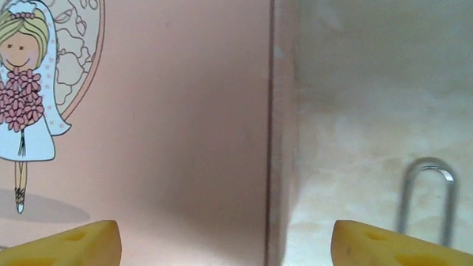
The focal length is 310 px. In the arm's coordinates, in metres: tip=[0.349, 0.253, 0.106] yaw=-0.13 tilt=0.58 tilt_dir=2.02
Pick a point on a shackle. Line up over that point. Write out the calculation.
Shackle: at (428, 161)
Going straight down, the gripper lands at: (234, 228)
Offset right in the picture ≈ 0.077 m
Offset up in the picture ≈ 0.014 m
Picture right, in the arm's axes = (cos(yaw), sin(yaw)) = (cos(-0.13), sin(-0.13)) = (0.992, -0.130)
Picture up, in the arm's axes = (-sin(yaw), cos(yaw)) = (0.130, 0.992)
Move = offset right × picture right + offset up × picture up = 0.077 × (0.992, -0.130) + 0.014 × (0.130, 0.992) = (0.078, 0.004) m
New position = tip + move = (0.349, 0.253) + (0.078, 0.004) = (0.427, 0.257) m
Length of the move = √(0.078² + 0.004²) = 0.078 m
Already lined up (within 0.02 m)? 0.078 ≥ 0.02, so no
